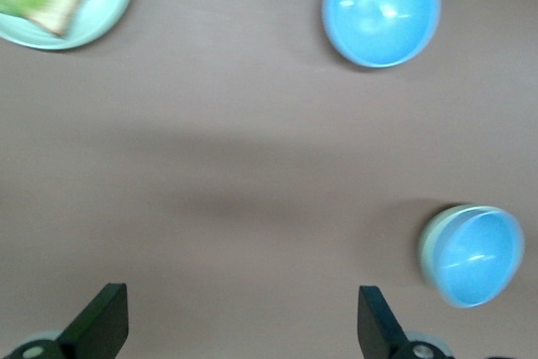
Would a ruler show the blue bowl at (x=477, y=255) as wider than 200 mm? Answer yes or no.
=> no
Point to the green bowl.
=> (x=427, y=248)
